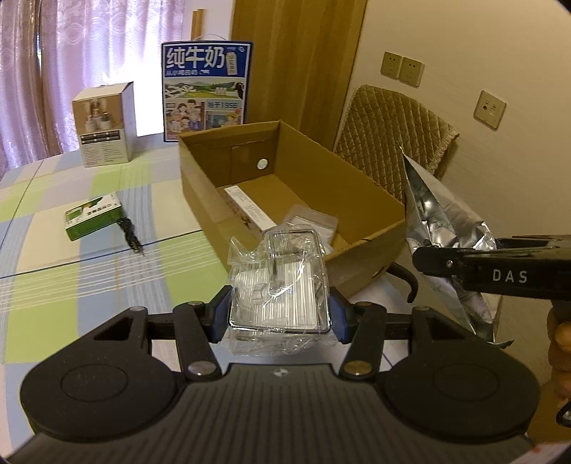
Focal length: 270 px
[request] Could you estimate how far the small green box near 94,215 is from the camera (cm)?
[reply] 37.3 centimeters
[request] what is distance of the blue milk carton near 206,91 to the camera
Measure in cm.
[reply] 57.5 centimeters
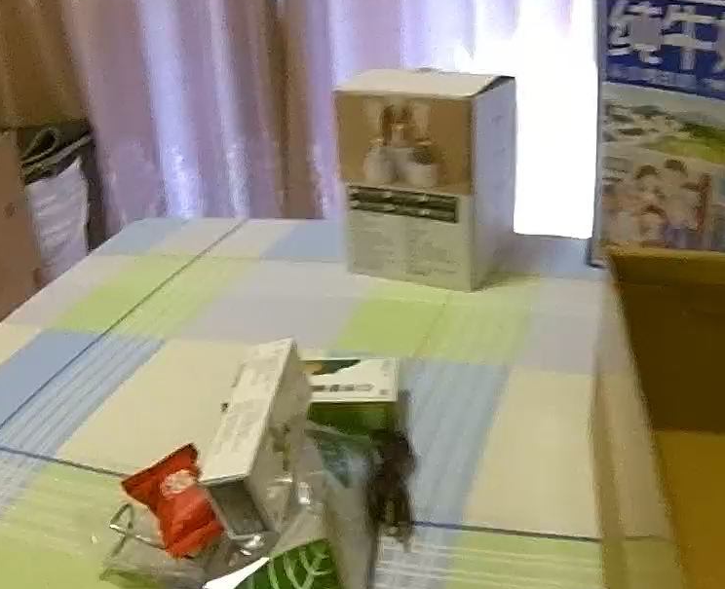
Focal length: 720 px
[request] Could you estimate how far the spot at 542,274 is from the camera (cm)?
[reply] 67.3 centimeters
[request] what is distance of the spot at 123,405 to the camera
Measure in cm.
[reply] 52.4 centimeters
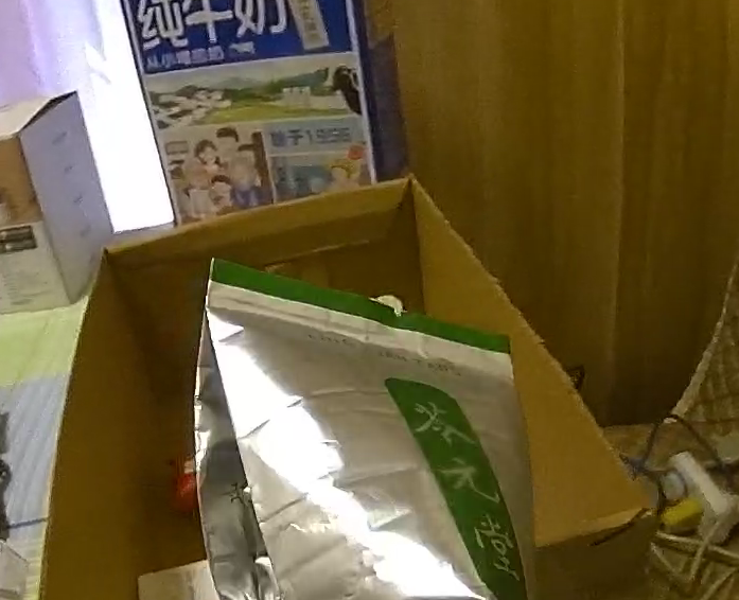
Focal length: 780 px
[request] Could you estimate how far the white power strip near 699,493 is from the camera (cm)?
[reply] 78.8 centimeters
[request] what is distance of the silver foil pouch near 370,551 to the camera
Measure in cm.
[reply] 11.3 centimeters
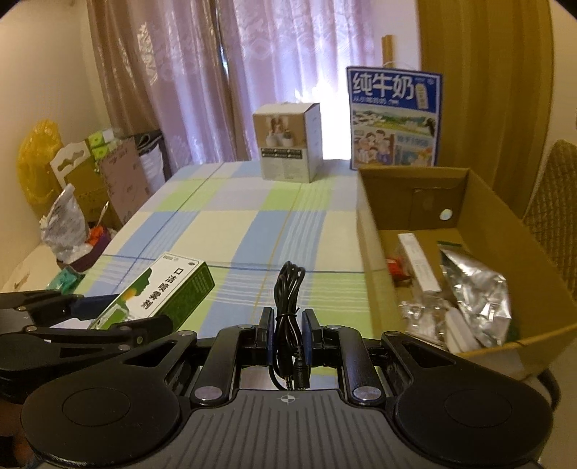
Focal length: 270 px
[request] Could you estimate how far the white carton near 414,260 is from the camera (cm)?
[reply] 35.4 centimeters
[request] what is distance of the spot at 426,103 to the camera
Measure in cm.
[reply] 48.4 centimeters
